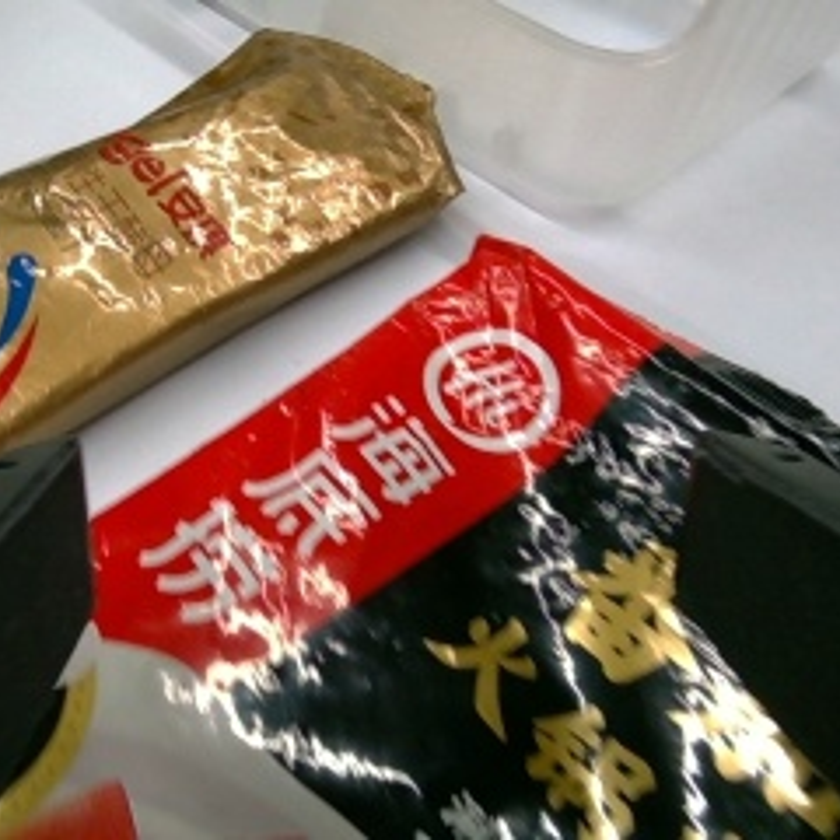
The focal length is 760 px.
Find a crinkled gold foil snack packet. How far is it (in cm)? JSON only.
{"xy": [61, 281], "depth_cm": 17.2}
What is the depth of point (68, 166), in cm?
18.6
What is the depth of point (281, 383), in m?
0.188
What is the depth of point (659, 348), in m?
0.144
